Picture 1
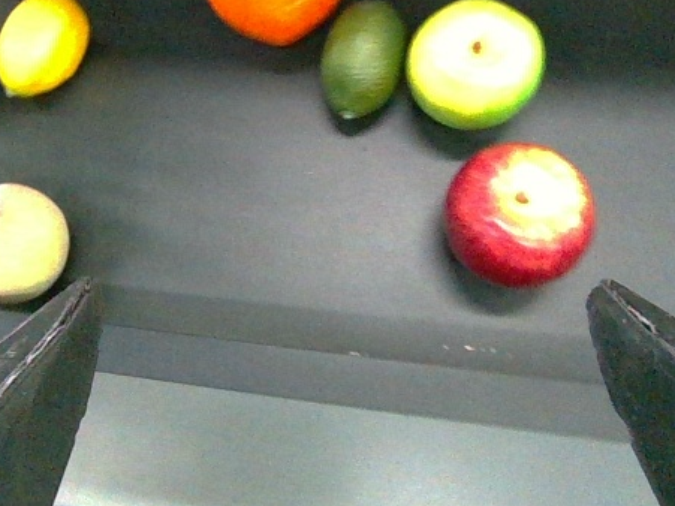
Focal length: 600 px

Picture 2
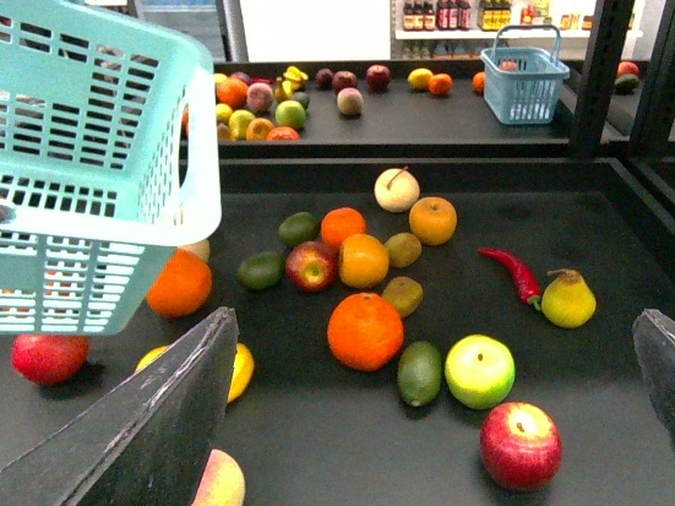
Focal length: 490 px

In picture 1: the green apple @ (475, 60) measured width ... 3.5 inches
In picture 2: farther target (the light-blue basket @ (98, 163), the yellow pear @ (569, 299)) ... the yellow pear
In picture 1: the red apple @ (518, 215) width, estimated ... 3.2 inches
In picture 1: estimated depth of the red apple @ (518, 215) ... 12.8 inches
